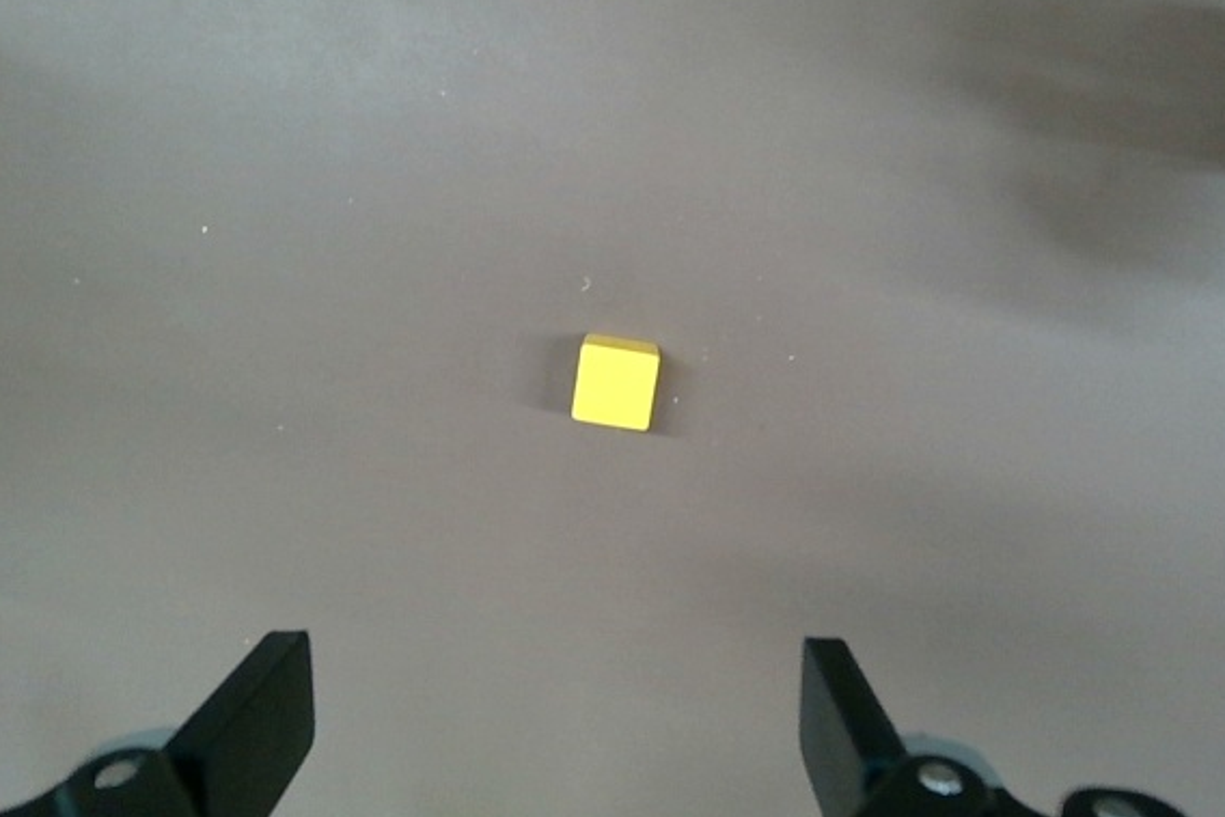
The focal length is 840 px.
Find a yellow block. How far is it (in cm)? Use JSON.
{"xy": [617, 371], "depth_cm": 54.2}
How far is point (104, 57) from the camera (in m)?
0.557
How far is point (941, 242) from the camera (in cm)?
55.0
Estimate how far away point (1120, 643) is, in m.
0.592
